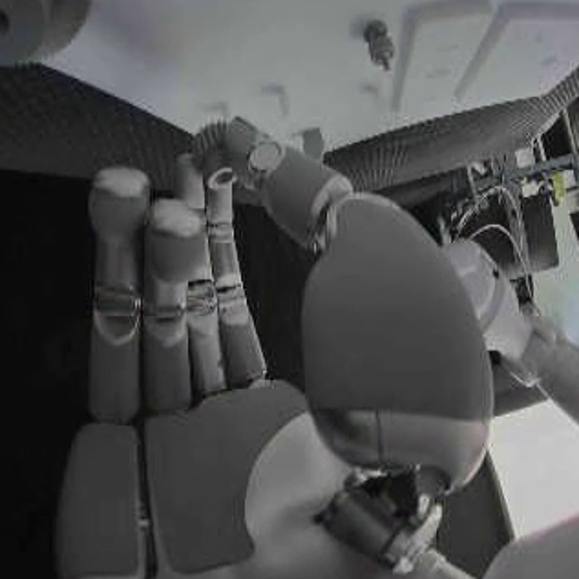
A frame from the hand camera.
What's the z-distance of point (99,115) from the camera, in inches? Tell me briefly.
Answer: Along the camera's viewing axis, point (99,115) is 4.2 inches out.
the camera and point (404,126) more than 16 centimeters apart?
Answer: yes
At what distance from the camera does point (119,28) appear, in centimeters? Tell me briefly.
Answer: In this image, the depth of point (119,28) is roughly 6.1 centimeters.
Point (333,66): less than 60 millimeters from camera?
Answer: no
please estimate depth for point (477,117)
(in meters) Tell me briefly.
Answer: From where the picture was taken, point (477,117) is about 0.235 meters away.
